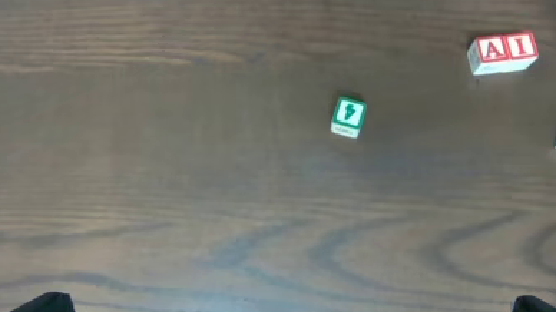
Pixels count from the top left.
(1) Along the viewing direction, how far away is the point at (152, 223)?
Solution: 487 millimetres
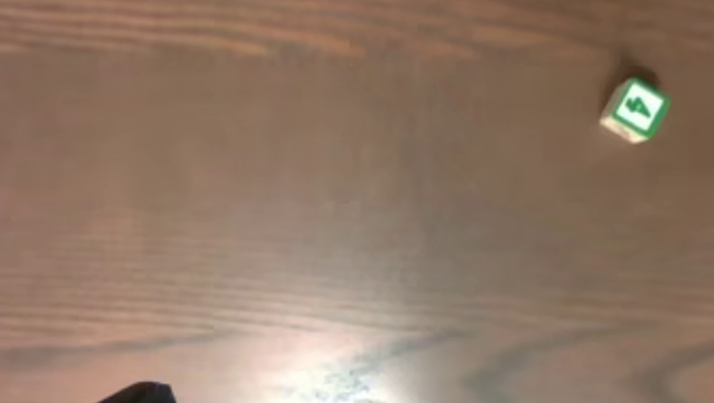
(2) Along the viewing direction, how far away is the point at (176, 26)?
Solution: 472 millimetres
